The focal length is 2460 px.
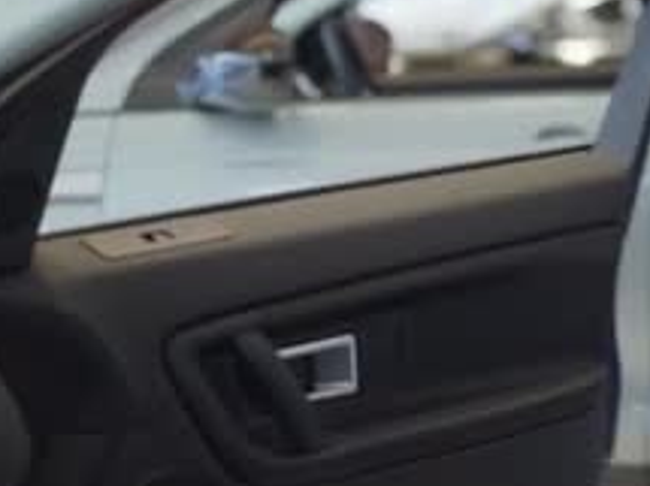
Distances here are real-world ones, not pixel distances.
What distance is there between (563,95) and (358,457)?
1.66 m

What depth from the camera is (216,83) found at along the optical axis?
4084mm

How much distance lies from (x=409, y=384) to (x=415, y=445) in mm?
93

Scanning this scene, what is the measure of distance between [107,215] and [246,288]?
1.05 ft

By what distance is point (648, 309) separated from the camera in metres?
4.25

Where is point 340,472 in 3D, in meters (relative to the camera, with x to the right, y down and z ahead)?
(0.02, 0.25, 2.65)

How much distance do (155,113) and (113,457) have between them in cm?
159

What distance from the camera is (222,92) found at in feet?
13.4

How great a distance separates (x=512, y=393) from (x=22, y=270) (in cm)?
61

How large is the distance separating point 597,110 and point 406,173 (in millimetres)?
1042

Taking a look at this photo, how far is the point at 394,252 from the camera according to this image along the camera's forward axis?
2763mm

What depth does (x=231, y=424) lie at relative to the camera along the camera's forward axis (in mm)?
2619

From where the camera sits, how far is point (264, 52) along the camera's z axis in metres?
4.22

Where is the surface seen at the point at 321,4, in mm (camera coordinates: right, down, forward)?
(-5, -410, 4217)

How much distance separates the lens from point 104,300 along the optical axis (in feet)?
8.45

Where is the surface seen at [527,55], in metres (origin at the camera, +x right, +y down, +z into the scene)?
(0.37, -0.34, 4.48)

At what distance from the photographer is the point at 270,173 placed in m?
3.84

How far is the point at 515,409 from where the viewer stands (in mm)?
2795
